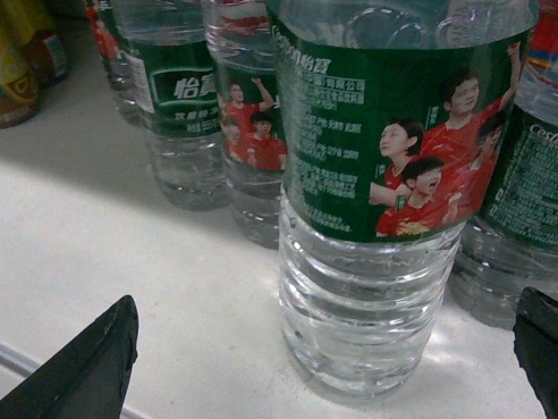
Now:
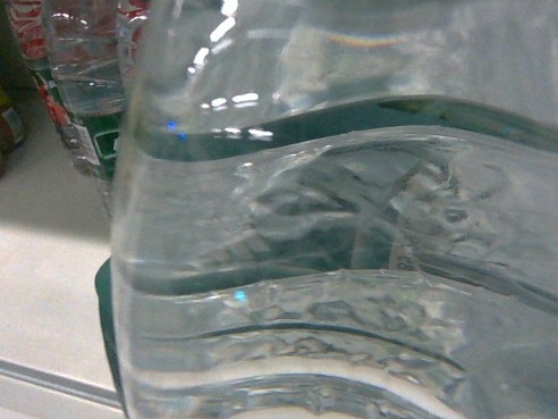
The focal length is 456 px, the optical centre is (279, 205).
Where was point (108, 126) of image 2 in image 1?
[170, 62]
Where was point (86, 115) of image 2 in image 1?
[145, 43]
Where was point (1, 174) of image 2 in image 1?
[36, 111]
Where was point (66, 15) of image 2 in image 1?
out of view
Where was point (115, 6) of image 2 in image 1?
out of view
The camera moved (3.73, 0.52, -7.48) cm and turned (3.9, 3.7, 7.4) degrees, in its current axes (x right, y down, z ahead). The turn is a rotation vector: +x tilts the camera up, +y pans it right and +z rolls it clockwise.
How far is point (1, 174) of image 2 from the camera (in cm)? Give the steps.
Same point in image 1: (36, 111)
Lens distortion: small
Without the rotation = (36, 111) rotated by (-3.9, -3.7, -7.4) degrees = (-9, 175)
Shift in x = -9 - 1 = -10 px
Pixels from centre = -9 - 279 = -288 px
Depth = (focal length * move right - pixels from centre * move ahead) / shift = (456 * 3.73 - (-288) * (-7.48)) / (-10) = (1700.88 - 2154.24) / (-10) = -453.36 / (-10) = 45.3 cm
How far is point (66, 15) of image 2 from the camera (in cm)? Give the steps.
Same point in image 1: out of view, so can't triangulate
Estimated depth ≈ 27.2 cm
